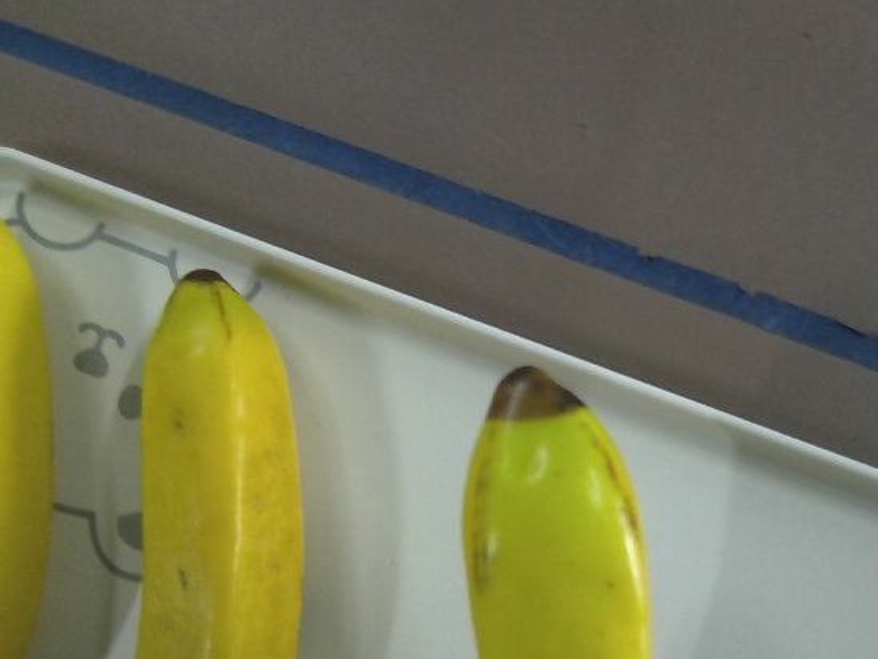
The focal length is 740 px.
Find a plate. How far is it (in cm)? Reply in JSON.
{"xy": [840, 602], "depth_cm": 20.7}
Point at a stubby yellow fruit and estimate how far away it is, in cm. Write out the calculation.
Location: (26, 407)
Endpoints: (26, 258), (26, 651)
Apparent size = 651 − 258 = 393 px
Physical size ≈ 11.7 cm
Depth = focal length × physical size / apparent size = 740 × 11.7 / 393 = 22.0 cm
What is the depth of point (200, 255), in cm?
23.0
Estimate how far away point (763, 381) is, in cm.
21.4
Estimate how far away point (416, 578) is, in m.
0.22
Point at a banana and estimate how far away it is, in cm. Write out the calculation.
Location: (221, 491)
Endpoints: (143, 506), (300, 519)
Apparent size = √((300 − 143)² + (519 − 506)²) = 158 px
Physical size ≈ 4.0 cm
Depth = focal length × physical size / apparent size = 740 × 4.0 / 158 = 18.7 cm
